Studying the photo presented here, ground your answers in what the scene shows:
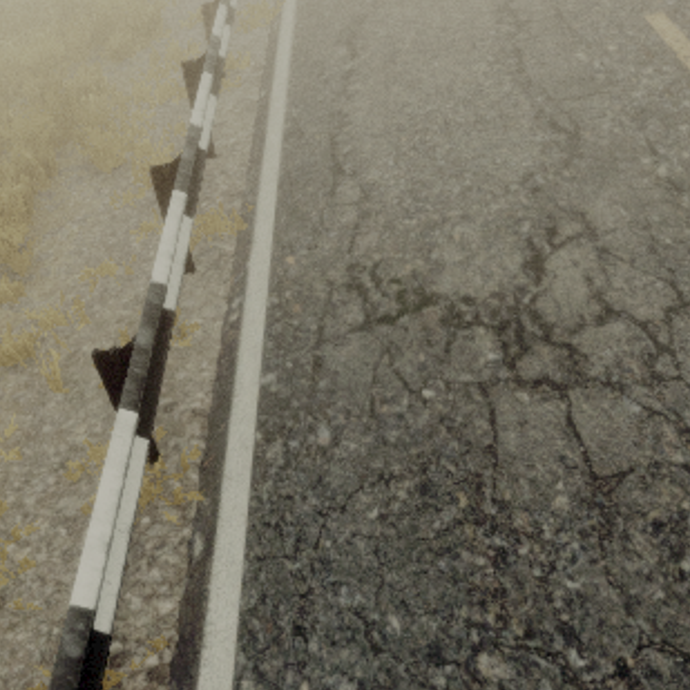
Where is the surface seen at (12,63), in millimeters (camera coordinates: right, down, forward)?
(-4623, -3868, 9545)

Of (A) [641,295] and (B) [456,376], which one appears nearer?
(B) [456,376]

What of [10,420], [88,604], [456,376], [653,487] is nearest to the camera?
[88,604]

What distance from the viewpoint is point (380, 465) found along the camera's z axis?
393 centimetres

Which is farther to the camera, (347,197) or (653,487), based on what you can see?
(347,197)

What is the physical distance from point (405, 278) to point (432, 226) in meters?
0.63

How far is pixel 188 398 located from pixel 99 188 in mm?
3469

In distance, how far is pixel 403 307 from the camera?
4.92 m

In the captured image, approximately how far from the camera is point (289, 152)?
6.86m

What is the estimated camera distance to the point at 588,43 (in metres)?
7.53

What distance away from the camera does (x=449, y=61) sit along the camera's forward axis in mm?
7730

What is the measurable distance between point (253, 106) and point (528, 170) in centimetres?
345

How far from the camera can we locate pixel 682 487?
12.0 ft

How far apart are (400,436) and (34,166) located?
529 cm

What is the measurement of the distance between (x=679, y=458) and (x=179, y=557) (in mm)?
2557

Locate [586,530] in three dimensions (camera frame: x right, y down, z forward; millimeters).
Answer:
(1084, 881, 3521)

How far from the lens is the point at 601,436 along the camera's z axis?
12.9 feet

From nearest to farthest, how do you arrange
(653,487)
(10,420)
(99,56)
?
(653,487) < (10,420) < (99,56)

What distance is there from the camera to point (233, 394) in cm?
452

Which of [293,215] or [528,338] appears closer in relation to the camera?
[528,338]

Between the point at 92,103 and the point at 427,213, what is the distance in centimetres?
472

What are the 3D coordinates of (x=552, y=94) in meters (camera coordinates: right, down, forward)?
(1.71, -2.13, 6.84)

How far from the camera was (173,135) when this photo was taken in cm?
787
